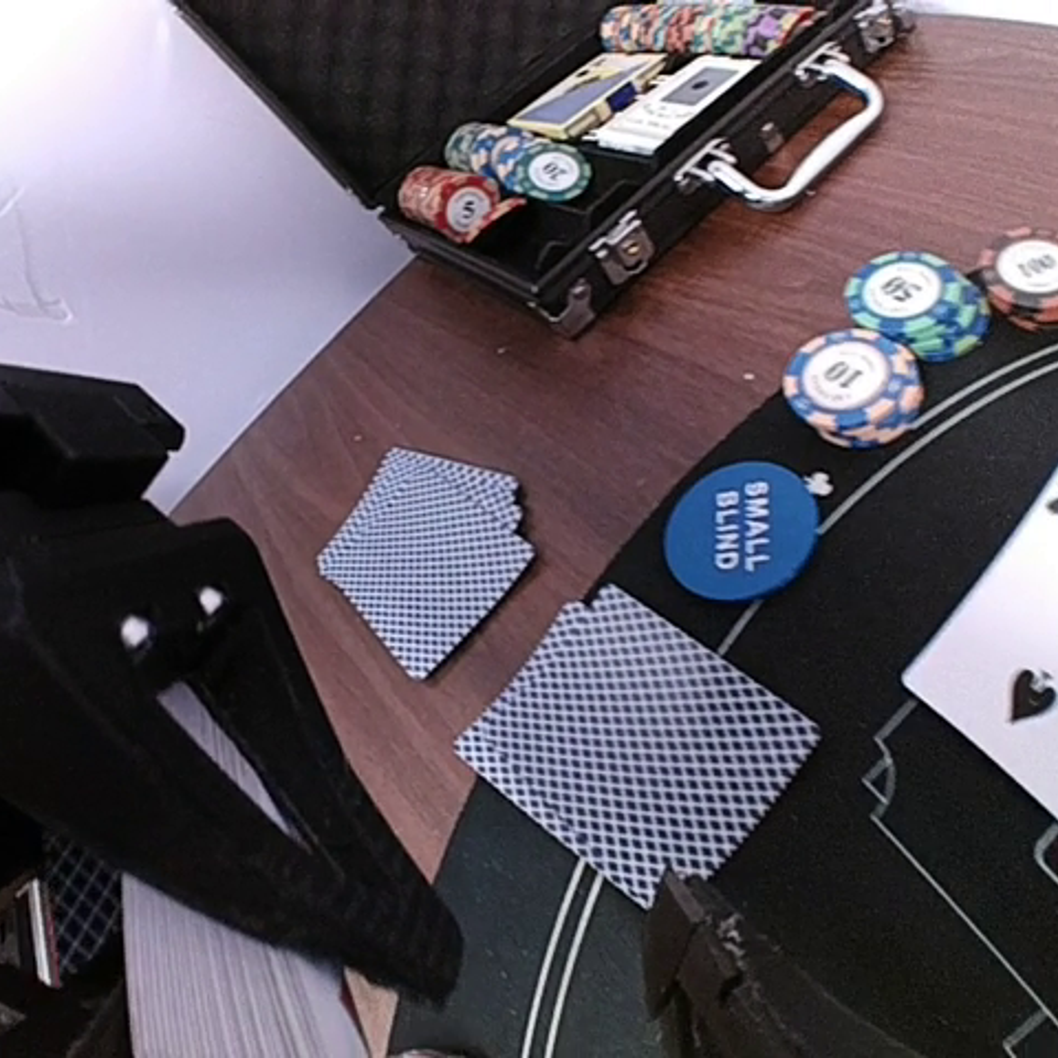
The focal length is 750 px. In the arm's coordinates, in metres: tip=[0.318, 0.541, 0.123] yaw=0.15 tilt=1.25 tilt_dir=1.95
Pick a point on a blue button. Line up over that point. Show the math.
Blue button: pixel (743, 534)
Where the gripper would land: (435, 923)
Gap right in the picture ≈ 0.049 m
Gap up in the picture ≈ 0.117 m
Picture right, in the arm's axes = (cos(yaw), sin(yaw)) = (cos(0.15), sin(0.15)) = (0.989, 0.149)
Picture up, in the arm's axes = (-sin(yaw), cos(yaw)) = (-0.149, 0.989)
Move = gap right × picture right + gap up × picture up = 0.049 × (0.989, 0.149) + 0.117 × (-0.149, 0.989) = (0.031, 0.123) m
Goal = tip + move = (0.318, 0.541) + (0.031, 0.123) = (0.349, 0.664) m
Distance to move = √(0.031² + 0.123²) = 0.127 m
Lined up to begin with (within 0.02 m)? 0.127 ≥ 0.02, so no
